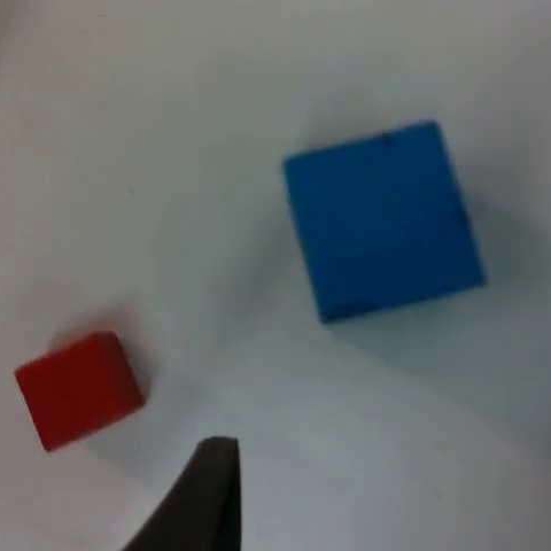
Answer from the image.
Operator: If a gripper meant to grasp the leftmost of the small red cube @ (79, 389) or the small blue cube @ (380, 215) in the image slipped onto the other one, which did it end up grasping?
Robot: the small blue cube
Operator: Suppose the image were accidentally flipped horizontally. Would the small red cube @ (79, 389) then show up to the right or left of the small blue cube @ (380, 215)?
Robot: right
Operator: If you convert top-origin pixel y to y-up coordinates using y' = height - y, which has the larger y', the small blue cube @ (380, 215) or the small red cube @ (79, 389)?
Robot: the small blue cube
